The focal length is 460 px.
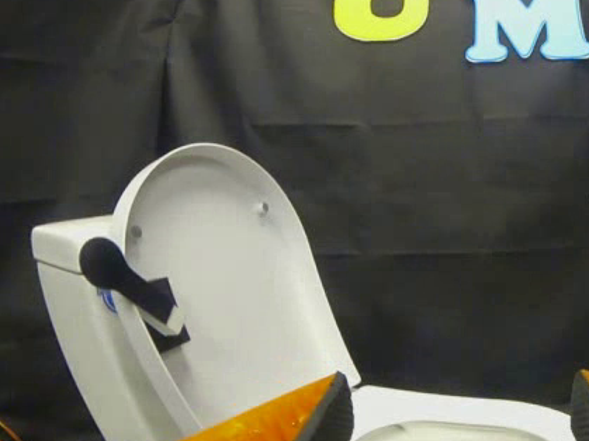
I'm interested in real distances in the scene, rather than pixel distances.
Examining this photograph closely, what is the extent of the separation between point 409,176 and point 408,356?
526 mm

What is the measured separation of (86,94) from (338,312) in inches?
35.79

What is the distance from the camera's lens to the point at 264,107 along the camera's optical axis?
1227mm

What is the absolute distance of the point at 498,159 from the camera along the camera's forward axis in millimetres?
1040

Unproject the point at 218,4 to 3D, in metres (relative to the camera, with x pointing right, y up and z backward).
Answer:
(-0.283, 0.705, -1.240)

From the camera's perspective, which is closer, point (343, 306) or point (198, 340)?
point (198, 340)

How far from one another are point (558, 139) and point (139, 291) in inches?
40.06

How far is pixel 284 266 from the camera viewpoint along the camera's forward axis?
2.106 feet

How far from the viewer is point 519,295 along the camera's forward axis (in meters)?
1.011

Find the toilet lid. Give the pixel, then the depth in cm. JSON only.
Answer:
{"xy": [212, 281], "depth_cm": 53.1}

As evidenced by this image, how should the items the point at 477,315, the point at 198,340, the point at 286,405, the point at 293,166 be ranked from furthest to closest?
the point at 293,166 → the point at 477,315 → the point at 198,340 → the point at 286,405

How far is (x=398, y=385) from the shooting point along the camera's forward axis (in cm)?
112.2

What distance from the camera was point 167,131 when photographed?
1.235 metres

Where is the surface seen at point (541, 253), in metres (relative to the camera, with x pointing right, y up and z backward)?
(0.587, -0.100, -0.992)

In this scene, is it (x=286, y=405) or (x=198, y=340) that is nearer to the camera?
(x=286, y=405)

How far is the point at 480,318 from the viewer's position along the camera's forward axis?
104.4cm

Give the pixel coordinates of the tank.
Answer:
(68, 297)

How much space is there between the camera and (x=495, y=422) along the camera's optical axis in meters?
0.486

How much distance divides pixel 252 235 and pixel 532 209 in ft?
2.427
